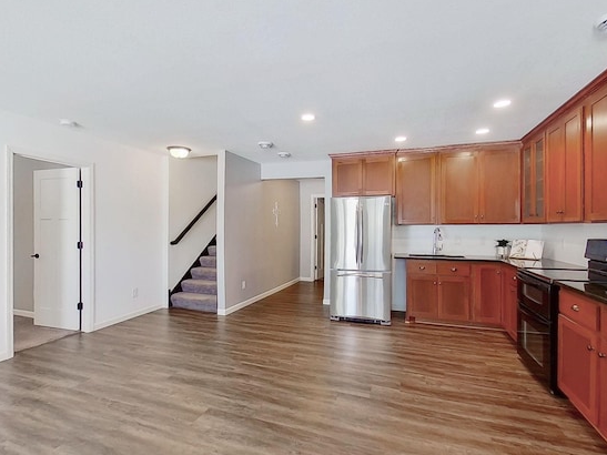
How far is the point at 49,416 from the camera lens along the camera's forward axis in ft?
7.47

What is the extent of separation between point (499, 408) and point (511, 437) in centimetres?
35

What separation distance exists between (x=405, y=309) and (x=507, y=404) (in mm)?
2457

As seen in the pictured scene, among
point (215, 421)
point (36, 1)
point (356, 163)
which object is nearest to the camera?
point (36, 1)

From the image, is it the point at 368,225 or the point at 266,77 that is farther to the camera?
the point at 368,225

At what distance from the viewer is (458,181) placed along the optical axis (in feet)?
15.2

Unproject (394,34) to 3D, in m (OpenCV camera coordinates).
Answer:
(0.52, -1.10, 1.95)

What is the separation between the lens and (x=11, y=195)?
332 cm

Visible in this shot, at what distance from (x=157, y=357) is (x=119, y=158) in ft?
9.03

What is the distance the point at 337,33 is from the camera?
1.94 m

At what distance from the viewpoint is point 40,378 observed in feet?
9.34

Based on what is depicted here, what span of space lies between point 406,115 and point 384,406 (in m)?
2.59

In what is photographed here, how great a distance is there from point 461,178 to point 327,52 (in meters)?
3.21

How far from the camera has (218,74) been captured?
2441 millimetres

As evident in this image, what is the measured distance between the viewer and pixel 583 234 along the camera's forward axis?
3.45 m

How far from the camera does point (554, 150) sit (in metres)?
3.39

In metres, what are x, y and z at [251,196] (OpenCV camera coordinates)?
(-0.89, -0.52, 5.73)

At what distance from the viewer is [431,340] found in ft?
12.8

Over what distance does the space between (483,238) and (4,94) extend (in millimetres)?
5598

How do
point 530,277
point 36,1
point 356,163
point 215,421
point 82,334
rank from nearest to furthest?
point 36,1 → point 215,421 → point 530,277 → point 82,334 → point 356,163

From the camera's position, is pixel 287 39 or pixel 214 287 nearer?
pixel 287 39

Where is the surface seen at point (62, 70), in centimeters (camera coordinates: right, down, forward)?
(-171, -111, 239)

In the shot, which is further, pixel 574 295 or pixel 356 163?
pixel 356 163
